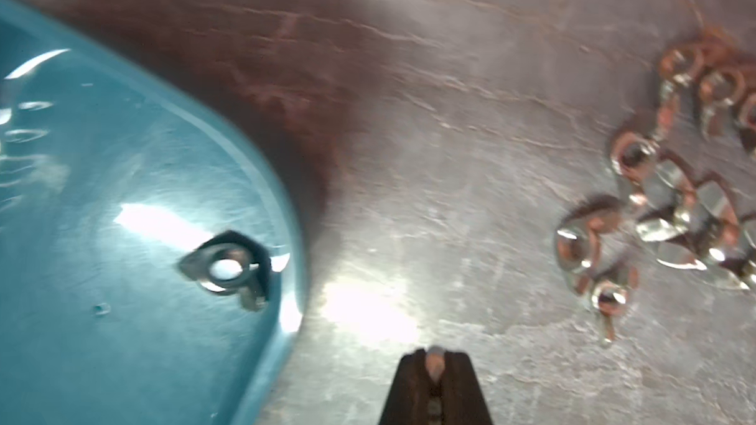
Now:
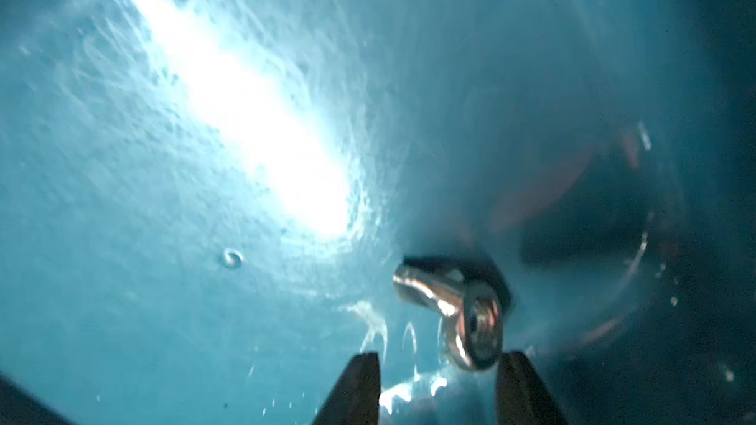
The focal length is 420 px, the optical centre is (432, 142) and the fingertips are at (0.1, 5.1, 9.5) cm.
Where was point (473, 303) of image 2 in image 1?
[209, 264]
